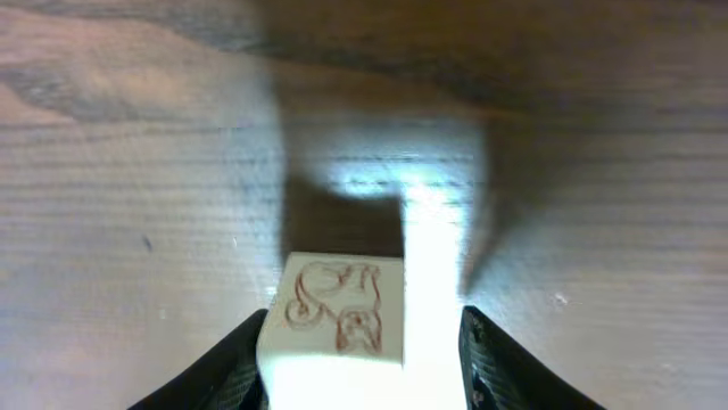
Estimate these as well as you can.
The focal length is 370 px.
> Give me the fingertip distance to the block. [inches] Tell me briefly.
About 0.9 in.
